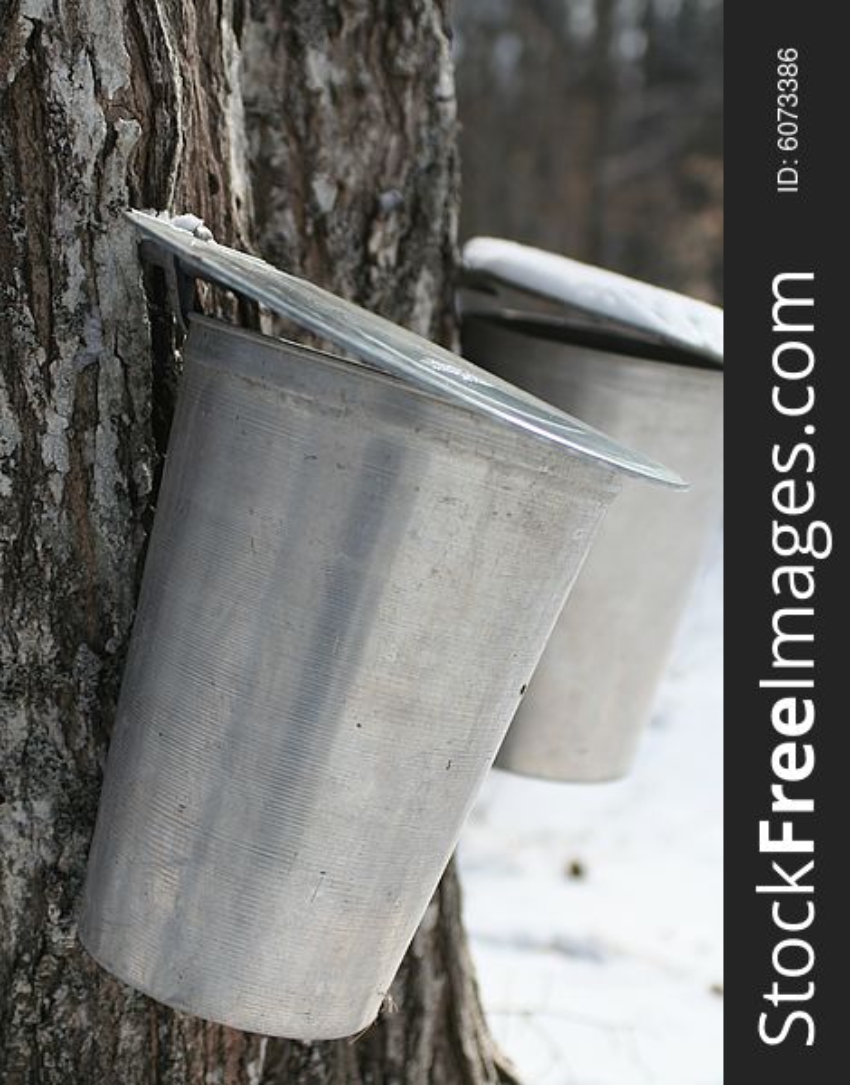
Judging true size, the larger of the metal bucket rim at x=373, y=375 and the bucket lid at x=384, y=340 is the bucket lid.
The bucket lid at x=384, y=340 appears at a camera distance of 1045 millimeters.
